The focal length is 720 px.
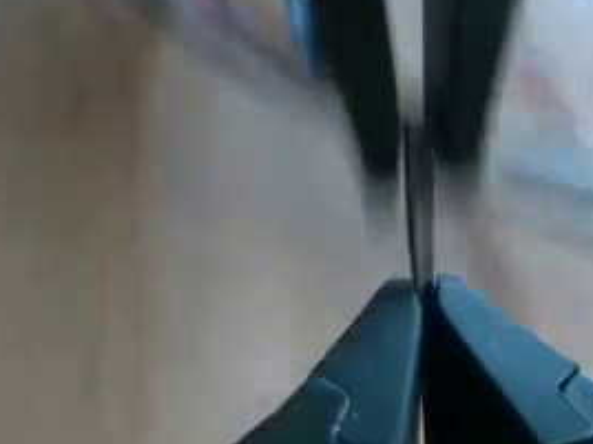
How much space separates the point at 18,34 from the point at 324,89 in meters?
0.058

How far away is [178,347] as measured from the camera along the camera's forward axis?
0.114m

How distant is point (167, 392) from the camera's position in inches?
4.36

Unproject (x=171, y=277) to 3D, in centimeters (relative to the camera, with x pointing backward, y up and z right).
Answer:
(-11.9, -0.9, -2.0)

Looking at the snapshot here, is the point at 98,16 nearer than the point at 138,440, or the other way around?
the point at 138,440

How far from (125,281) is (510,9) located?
7.3 centimetres

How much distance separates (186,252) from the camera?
122 millimetres

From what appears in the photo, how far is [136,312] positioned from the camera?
115 millimetres

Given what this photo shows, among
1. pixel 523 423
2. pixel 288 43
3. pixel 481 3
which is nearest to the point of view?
pixel 523 423

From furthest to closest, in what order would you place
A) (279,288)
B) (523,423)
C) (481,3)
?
(279,288) → (481,3) → (523,423)

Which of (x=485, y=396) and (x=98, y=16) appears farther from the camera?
(x=98, y=16)

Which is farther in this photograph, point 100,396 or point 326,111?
point 326,111

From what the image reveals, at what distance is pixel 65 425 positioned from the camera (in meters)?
0.106

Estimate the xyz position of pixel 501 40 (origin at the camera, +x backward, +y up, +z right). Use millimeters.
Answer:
(-104, 27, 31)

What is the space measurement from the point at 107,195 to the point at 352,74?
4.6 cm

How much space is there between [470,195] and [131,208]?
0.214 feet

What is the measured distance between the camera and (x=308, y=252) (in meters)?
0.127

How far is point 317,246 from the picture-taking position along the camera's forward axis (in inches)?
5.04

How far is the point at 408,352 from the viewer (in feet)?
0.254

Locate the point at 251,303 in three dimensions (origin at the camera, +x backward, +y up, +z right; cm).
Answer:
(-12.0, -1.3, -0.7)

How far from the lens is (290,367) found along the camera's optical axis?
0.117 metres

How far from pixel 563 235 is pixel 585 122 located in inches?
1.30

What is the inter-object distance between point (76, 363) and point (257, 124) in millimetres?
54
